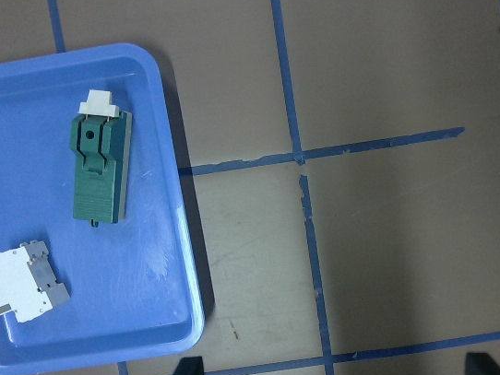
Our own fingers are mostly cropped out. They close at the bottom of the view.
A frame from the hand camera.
end effector advance needed to reach the blue tray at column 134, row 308 (cm): 32.2
the blue tray lateral offset from the jaws (cm): left: 20.3
